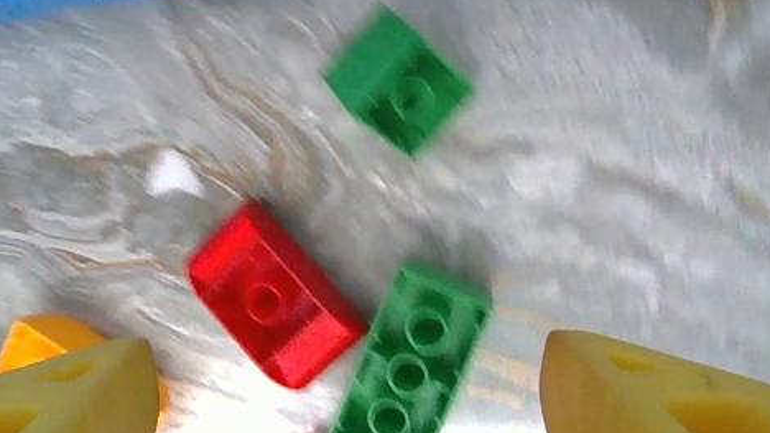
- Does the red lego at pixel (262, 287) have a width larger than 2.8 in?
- No
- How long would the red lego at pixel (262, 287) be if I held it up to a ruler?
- Approx. 2.2 in
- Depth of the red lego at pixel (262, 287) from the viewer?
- Approx. 8.4 in
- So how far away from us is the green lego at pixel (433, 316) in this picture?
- Approx. 8.0 in
